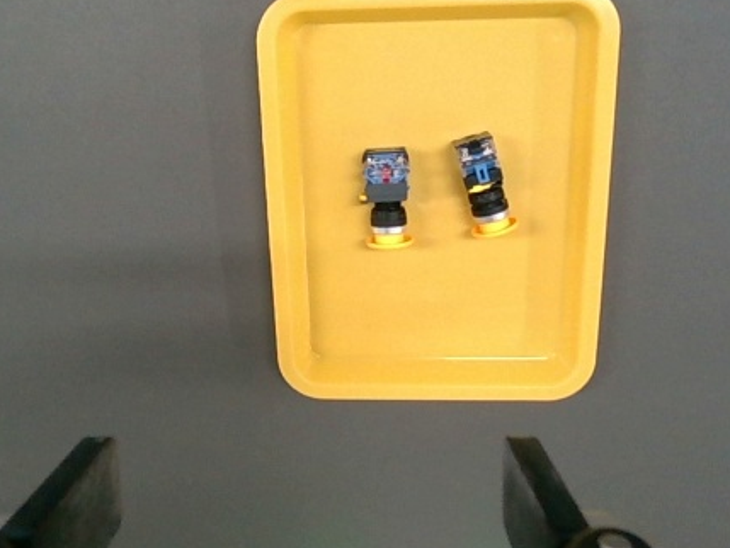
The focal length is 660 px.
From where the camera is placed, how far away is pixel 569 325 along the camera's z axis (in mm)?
566

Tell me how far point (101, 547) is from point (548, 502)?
0.093 meters

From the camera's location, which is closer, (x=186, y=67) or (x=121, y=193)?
(x=186, y=67)

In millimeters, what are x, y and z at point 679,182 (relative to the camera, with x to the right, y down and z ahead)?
(252, -74, 531)

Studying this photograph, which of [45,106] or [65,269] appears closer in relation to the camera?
[45,106]

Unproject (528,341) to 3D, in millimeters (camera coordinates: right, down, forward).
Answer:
(141, 58, 583)

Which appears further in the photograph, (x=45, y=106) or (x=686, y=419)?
(x=686, y=419)

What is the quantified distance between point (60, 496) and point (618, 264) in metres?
0.511

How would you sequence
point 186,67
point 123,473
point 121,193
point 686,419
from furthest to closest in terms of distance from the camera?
1. point 123,473
2. point 686,419
3. point 121,193
4. point 186,67

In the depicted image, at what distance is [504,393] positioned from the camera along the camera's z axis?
57.5 centimetres

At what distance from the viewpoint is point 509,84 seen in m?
0.509

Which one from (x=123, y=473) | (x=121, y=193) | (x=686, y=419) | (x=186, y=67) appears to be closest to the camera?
(x=186, y=67)

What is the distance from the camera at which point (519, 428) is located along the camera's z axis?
0.614 m

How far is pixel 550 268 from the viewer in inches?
22.00

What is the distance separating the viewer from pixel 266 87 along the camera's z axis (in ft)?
1.601

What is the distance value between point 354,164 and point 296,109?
6.4 centimetres

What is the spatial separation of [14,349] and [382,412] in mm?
351

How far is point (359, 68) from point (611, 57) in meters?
0.188

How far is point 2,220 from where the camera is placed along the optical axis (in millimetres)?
570

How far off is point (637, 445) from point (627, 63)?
1.109ft

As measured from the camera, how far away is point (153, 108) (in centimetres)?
53.0

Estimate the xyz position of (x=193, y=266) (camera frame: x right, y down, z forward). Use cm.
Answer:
(-15.2, -0.7, 57.5)

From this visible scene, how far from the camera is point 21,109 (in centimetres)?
53.5
